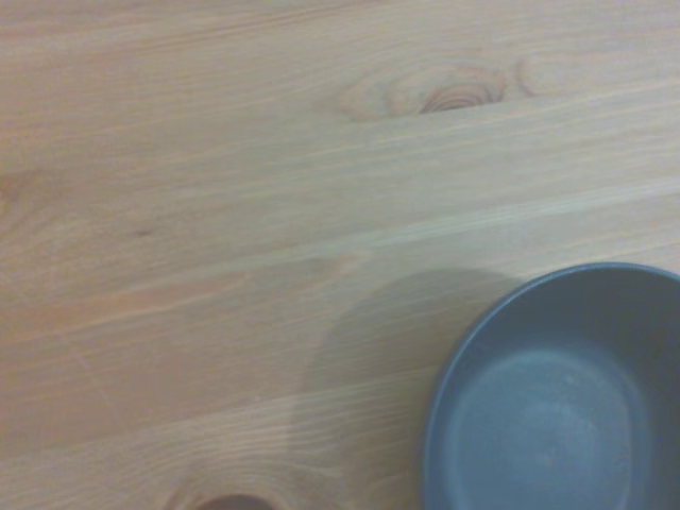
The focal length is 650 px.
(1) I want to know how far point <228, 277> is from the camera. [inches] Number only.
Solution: 9
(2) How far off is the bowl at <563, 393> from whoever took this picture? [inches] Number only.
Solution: 9
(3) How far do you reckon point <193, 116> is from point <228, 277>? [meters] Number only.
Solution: 0.06
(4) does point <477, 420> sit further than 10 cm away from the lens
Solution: Yes.
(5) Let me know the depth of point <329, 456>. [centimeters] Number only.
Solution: 22
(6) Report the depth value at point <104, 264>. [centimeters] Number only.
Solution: 22
